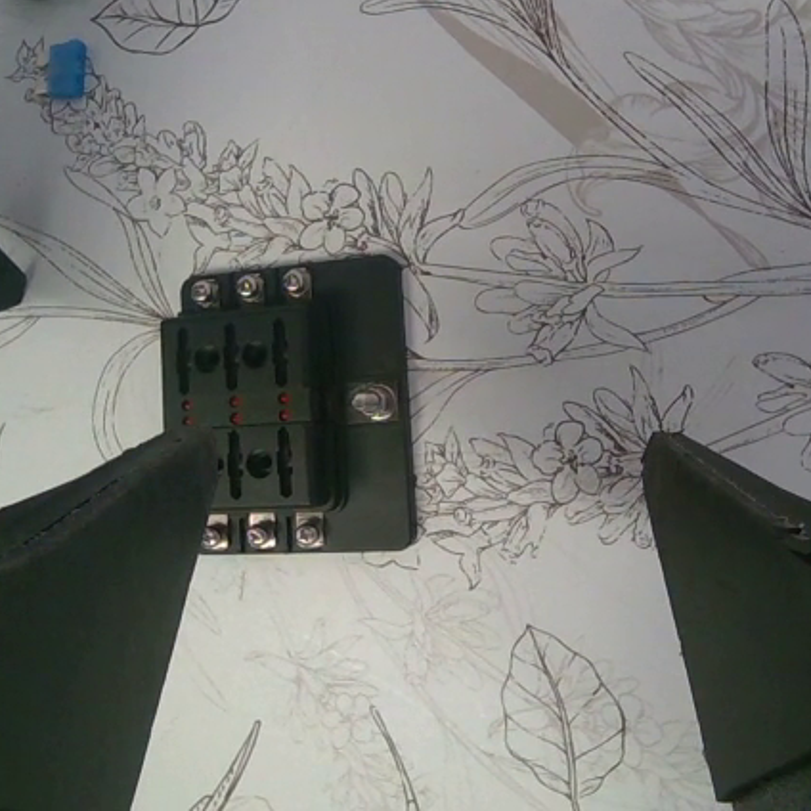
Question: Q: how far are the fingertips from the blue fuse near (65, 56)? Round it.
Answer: 20 centimetres.

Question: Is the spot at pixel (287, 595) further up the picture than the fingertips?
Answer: No.

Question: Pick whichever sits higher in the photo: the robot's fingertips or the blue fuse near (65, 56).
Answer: The blue fuse near (65, 56).

